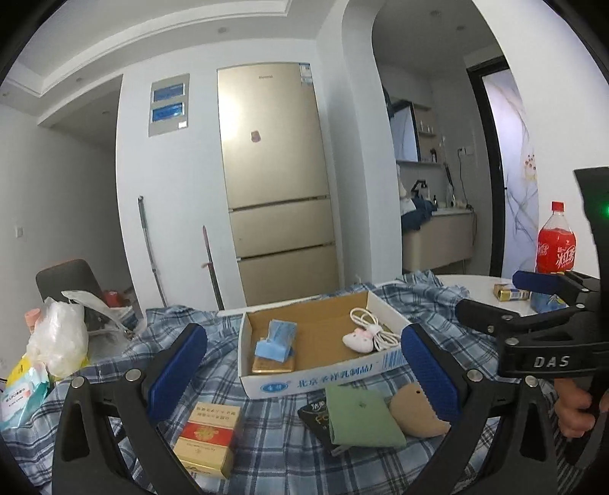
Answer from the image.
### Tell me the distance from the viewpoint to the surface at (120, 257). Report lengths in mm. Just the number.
2836

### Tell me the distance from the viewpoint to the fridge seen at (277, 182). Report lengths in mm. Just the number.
1108

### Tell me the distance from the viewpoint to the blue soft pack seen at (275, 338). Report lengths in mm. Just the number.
294

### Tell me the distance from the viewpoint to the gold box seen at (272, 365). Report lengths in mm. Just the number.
278

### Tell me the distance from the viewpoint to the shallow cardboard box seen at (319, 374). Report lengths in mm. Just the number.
244

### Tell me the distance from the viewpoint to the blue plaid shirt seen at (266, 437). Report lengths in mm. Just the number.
187

